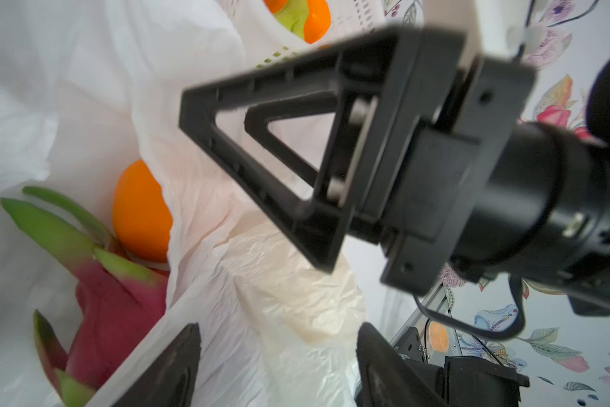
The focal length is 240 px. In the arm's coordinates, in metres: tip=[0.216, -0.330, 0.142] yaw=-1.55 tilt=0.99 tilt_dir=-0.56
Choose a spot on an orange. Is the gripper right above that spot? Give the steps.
Orange: pixel (141, 214)
Where the gripper would land: (210, 323)
Offset right in the picture ~ -0.042 m
Offset up in the picture ~ 0.058 m
Picture right, in the arm's axes = (cos(yaw), sin(yaw)) = (cos(-1.55), sin(-1.55)) = (0.021, -1.000)
Picture up, in the arm's axes = (-sin(yaw), cos(yaw)) = (1.000, 0.021)
Move = offset right * picture right + offset up * picture up = -0.042 * (0.021, -1.000) + 0.058 * (1.000, 0.021) = (0.057, 0.043) m
New position = tip + move = (0.216, -0.330) + (0.057, 0.043) = (0.273, -0.287) m
Length of the move = sqrt(0.057**2 + 0.043**2) = 0.071 m
Lined up (within 0.02 m)? 0.071 >= 0.02, so no
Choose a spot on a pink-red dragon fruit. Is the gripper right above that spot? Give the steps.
Pink-red dragon fruit: pixel (120, 290)
Where the gripper would land: (210, 323)
Offset right in the picture ~ -0.045 m
Offset up in the picture ~ 0.018 m
Picture right, in the arm's axes = (cos(yaw), sin(yaw)) = (cos(-1.55), sin(-1.55)) = (0.021, -1.000)
Picture up, in the arm's axes = (-sin(yaw), cos(yaw)) = (1.000, 0.021)
Move = offset right * picture right + offset up * picture up = -0.045 * (0.021, -1.000) + 0.018 * (1.000, 0.021) = (0.017, 0.045) m
New position = tip + move = (0.216, -0.330) + (0.017, 0.045) = (0.233, -0.285) m
Length of the move = sqrt(0.017**2 + 0.045**2) = 0.048 m
Lined up (within 0.02 m)? 0.048 >= 0.02, so no
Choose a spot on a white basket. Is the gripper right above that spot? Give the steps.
White basket: pixel (265, 29)
Where the gripper would land: (210, 323)
Offset right in the picture ~ 0.008 m
Offset up in the picture ~ 0.186 m
Picture right, in the arm's axes = (cos(yaw), sin(yaw)) = (cos(-1.55), sin(-1.55)) = (0.021, -1.000)
Picture up, in the arm's axes = (-sin(yaw), cos(yaw)) = (1.000, 0.021)
Move = offset right * picture right + offset up * picture up = 0.008 * (0.021, -1.000) + 0.186 * (1.000, 0.021) = (0.186, -0.004) m
New position = tip + move = (0.216, -0.330) + (0.186, -0.004) = (0.402, -0.334) m
Length of the move = sqrt(0.186**2 + (-0.004)**2) = 0.186 m
Lined up (within 0.02 m)? 0.186 >= 0.02, so no
